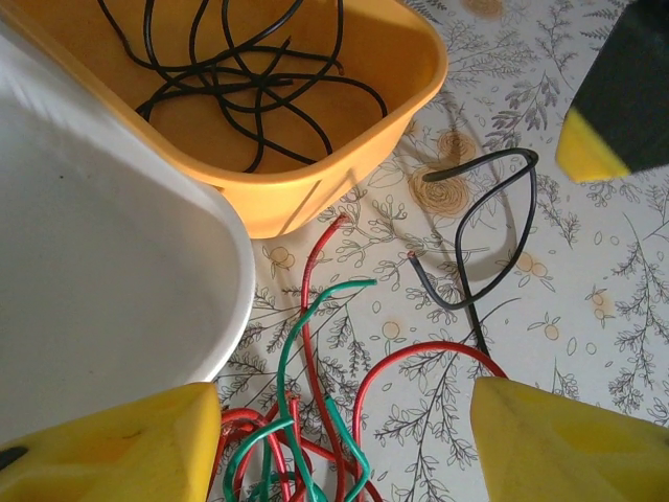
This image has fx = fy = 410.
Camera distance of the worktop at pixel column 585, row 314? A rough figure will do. Close to 226 mm.
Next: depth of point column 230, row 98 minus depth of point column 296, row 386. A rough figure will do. 67 mm behind.
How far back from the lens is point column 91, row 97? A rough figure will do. 160 mm from the camera.
